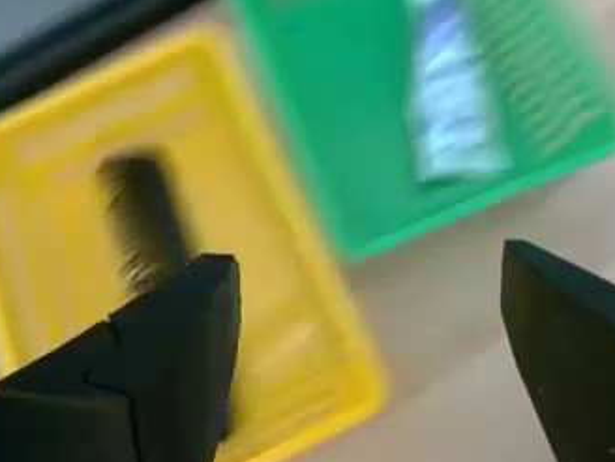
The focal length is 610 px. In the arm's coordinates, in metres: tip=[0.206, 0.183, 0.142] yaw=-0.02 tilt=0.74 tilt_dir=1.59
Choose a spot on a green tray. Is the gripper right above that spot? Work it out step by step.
Green tray: at (419, 19)
Going straight down, the gripper lands at: (354, 327)
Offset right in the image ≈ 0.033 m
Offset up in the image ≈ 0.137 m
Image right, in the arm's axes = (cos(yaw), sin(yaw)) = (cos(-0.02), sin(-0.02)) = (1.000, -0.020)
Image up, in the arm's axes = (-sin(yaw), cos(yaw)) = (0.020, 1.000)
Move = offset right × image right + offset up × image up = 0.033 × (1.000, -0.020) + 0.137 × (0.020, 1.000) = (0.036, 0.136) m
New position = tip + move = (0.206, 0.183) + (0.036, 0.136) = (0.242, 0.319) m
Distance to move = √(0.036² + 0.136²) = 0.141 m
Lined up (within 0.02 m)? 0.141 ≥ 0.02, so no
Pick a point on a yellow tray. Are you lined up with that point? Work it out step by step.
Yellow tray: at (62, 188)
Going straight down, the gripper lands at: (354, 327)
Offset right in the image ≈ -0.127 m
Offset up in the image ≈ 0.066 m
Image right, in the arm's axes = (cos(yaw), sin(yaw)) = (cos(-0.02), sin(-0.02)) = (1.000, -0.020)
Image up, in the arm's axes = (-sin(yaw), cos(yaw)) = (0.020, 1.000)
Move = offset right × image right + offset up × image up = -0.127 × (1.000, -0.020) + 0.066 × (0.020, 1.000) = (-0.126, 0.069) m
New position = tip + move = (0.206, 0.183) + (-0.126, 0.069) = (0.080, 0.252) m
Distance to move = √((-0.126)² + 0.069²) = 0.144 m
Lined up (within 0.02 m)? 0.144 ≥ 0.02, so no
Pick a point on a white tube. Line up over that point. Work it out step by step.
White tube: at (445, 76)
Going straight down, the gripper lands at: (354, 327)
Offset right in the image ≈ 0.042 m
Offset up in the image ≈ 0.107 m
Image right, in the arm's axes = (cos(yaw), sin(yaw)) = (cos(-0.02), sin(-0.02)) = (1.000, -0.020)
Image up, in the arm's axes = (-sin(yaw), cos(yaw)) = (0.020, 1.000)
Move = offset right × image right + offset up × image up = 0.042 × (1.000, -0.020) + 0.107 × (0.020, 1.000) = (0.044, 0.106) m
New position = tip + move = (0.206, 0.183) + (0.044, 0.106) = (0.250, 0.289) m
Distance to move = √(0.044² + 0.106²) = 0.115 m
Lined up before moving (within 0.02 m)? 0.115 ≥ 0.02, so no
